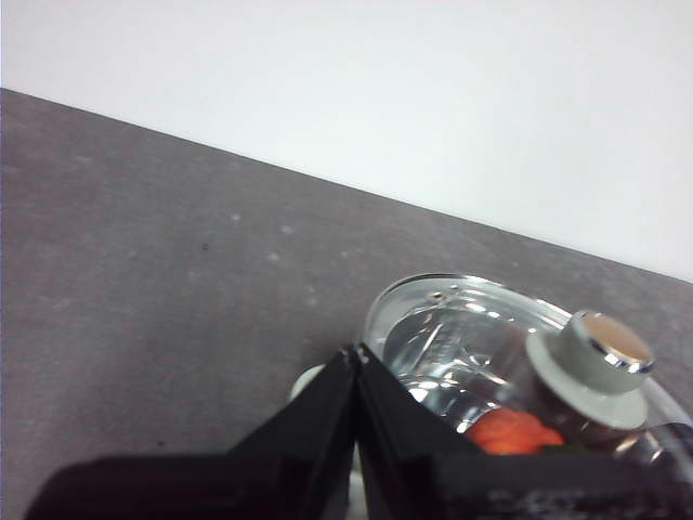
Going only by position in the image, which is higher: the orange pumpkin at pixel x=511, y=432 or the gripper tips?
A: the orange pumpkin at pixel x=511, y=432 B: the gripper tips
B: the gripper tips
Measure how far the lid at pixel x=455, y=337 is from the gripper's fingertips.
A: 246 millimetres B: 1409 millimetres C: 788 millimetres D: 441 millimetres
A: 246 millimetres
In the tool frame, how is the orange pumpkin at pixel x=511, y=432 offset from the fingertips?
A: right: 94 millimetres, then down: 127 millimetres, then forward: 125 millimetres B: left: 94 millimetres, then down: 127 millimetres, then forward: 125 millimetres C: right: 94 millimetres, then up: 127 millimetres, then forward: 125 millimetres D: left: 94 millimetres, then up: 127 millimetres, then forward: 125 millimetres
A: right: 94 millimetres, then down: 127 millimetres, then forward: 125 millimetres
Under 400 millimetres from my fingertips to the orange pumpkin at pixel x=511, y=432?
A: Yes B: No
A: Yes
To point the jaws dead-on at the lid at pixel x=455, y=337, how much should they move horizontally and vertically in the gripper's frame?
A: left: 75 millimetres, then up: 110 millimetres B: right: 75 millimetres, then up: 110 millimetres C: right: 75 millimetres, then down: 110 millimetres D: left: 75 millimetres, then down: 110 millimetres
C: right: 75 millimetres, then down: 110 millimetres
